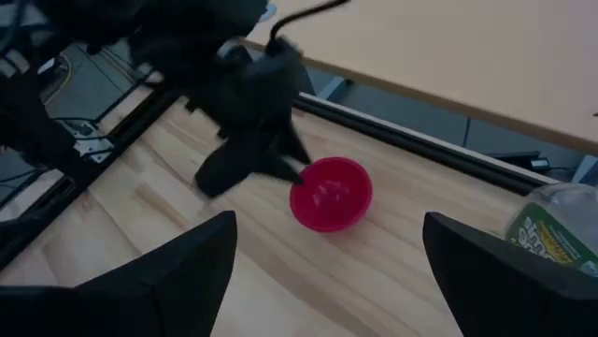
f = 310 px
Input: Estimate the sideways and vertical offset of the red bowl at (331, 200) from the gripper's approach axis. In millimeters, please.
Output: 32 right / 147 down
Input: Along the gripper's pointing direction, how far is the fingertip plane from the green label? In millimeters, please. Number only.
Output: 144
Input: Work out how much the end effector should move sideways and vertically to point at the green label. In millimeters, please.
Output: 205 right / 96 down
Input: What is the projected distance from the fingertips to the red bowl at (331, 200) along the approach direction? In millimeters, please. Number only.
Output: 316
